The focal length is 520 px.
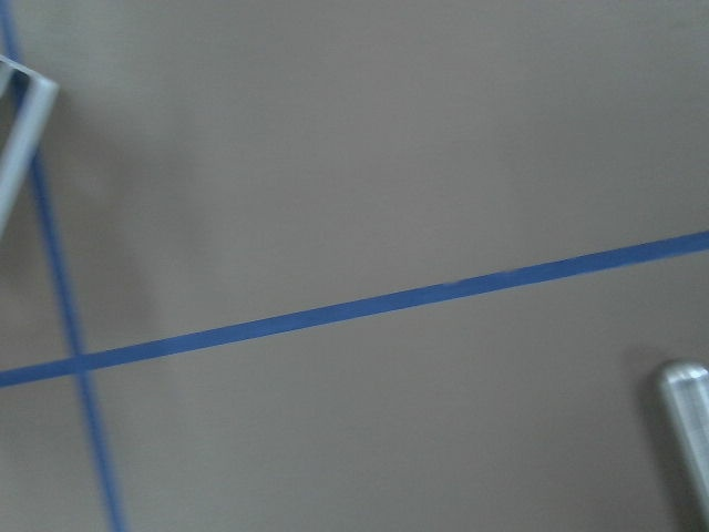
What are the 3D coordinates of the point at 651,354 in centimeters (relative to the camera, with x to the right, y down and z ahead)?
(16.6, 4.8, 28.8)

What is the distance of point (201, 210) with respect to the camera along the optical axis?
0.34 meters

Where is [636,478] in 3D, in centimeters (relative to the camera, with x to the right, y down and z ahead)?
(15.9, 11.8, 29.0)

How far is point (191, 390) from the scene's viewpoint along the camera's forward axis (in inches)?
13.27

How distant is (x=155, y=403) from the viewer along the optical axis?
13.44 inches

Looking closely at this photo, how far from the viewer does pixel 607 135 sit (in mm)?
292

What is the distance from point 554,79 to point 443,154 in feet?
0.25

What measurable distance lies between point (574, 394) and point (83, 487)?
32.6 centimetres

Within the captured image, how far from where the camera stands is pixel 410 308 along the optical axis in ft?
1.02

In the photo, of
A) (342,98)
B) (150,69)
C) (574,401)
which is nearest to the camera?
(574,401)

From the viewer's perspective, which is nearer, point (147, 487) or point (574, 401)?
point (574, 401)

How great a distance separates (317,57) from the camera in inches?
12.65

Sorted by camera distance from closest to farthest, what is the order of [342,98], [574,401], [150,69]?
1. [574,401]
2. [342,98]
3. [150,69]

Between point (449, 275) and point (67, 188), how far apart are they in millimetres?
263

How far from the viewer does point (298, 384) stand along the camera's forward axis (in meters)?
0.32

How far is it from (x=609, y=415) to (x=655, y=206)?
0.12 metres

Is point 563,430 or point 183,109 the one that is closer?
point 563,430

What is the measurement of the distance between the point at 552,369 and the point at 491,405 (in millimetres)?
41

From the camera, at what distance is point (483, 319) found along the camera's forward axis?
304 mm

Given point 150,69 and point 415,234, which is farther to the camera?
point 150,69

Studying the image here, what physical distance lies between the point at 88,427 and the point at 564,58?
383 mm

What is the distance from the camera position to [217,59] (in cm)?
33.3

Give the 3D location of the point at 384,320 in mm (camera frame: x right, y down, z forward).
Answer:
(18, 32, 315)
